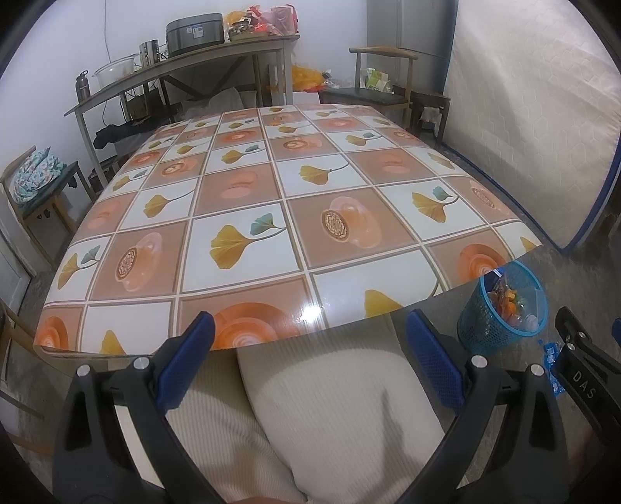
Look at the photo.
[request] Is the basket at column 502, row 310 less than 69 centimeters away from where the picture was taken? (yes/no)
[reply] yes
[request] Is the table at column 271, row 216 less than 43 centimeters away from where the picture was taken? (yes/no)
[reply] yes
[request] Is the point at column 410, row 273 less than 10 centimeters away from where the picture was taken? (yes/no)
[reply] no
